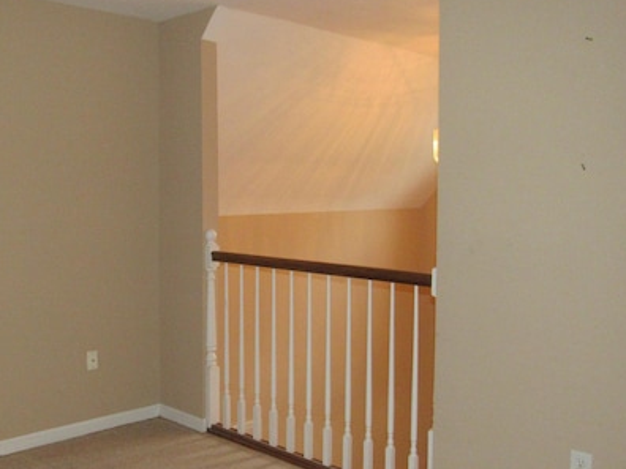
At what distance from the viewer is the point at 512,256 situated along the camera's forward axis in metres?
2.53

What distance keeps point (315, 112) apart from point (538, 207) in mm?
2303

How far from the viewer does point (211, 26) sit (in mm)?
3508

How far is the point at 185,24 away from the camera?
365cm

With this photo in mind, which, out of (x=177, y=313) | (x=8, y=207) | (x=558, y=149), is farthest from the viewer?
(x=177, y=313)

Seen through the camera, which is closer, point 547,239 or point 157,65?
point 547,239

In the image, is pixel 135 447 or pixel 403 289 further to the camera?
pixel 403 289

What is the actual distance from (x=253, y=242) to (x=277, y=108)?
43.2 inches

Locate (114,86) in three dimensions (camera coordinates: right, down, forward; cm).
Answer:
(-105, -78, 364)

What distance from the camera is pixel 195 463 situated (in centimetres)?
325

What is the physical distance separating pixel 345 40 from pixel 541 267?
2.18m

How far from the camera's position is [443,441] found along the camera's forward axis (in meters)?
2.74

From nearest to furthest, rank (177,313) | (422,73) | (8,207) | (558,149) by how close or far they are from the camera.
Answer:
(558,149) < (8,207) < (177,313) < (422,73)

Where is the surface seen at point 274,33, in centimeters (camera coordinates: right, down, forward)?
(-21, -109, 379)

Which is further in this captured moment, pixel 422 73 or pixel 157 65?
pixel 422 73

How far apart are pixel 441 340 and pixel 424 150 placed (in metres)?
3.15

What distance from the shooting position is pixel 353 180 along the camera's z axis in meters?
5.44

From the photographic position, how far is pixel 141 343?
386cm

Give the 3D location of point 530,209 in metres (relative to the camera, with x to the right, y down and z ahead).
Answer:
(0.75, -0.09, 2.48)

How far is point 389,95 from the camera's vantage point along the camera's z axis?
4.81 meters

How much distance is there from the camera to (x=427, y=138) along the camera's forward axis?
554cm

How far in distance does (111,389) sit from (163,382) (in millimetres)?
318

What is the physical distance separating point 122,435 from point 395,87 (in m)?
2.82
